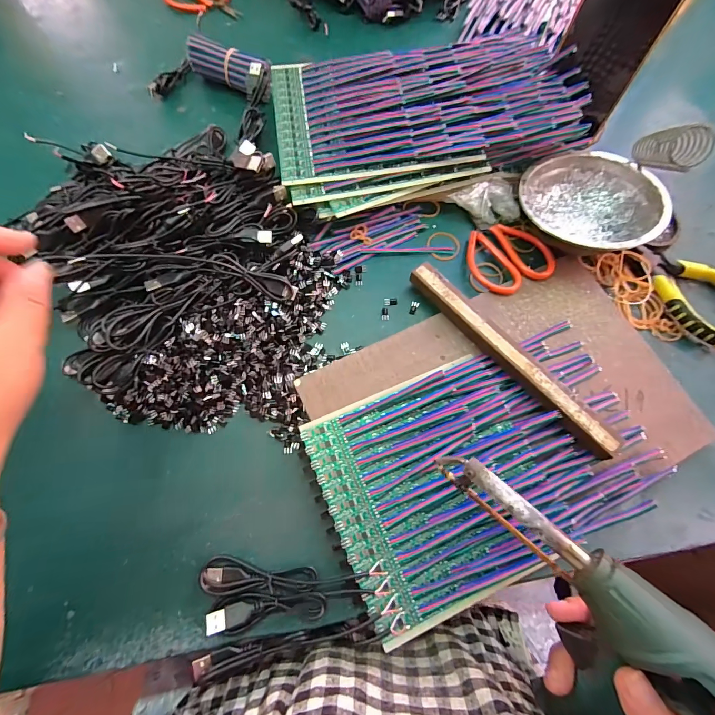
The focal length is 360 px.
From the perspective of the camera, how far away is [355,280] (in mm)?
349

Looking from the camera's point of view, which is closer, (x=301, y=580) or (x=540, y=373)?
(x=301, y=580)

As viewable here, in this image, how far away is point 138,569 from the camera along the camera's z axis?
268 mm

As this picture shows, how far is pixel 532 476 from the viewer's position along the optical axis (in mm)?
279

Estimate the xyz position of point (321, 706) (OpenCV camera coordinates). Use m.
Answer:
(-0.021, 0.206, 0.211)

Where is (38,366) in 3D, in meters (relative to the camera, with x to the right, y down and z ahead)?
(-0.182, 0.005, 0.204)

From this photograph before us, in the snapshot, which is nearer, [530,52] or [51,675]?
[51,675]

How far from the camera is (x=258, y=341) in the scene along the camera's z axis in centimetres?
31.4

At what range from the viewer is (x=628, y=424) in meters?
0.30

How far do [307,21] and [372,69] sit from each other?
19.7 centimetres

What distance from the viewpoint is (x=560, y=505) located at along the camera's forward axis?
26.3cm

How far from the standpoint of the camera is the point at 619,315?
33.5 centimetres

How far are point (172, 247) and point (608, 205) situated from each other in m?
0.44

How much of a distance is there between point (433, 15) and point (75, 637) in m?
0.76

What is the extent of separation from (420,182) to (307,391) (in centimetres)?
23.0

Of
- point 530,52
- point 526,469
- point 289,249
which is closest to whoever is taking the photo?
point 526,469

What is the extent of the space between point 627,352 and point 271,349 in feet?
1.05

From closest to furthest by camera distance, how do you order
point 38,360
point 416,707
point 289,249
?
point 38,360 < point 416,707 < point 289,249

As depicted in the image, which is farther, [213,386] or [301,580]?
[213,386]

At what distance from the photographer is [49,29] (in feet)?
1.51

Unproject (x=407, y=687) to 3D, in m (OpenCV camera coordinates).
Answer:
(0.034, 0.224, 0.242)

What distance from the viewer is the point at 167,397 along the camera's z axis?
0.982ft

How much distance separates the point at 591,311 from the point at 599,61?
28.08 inches
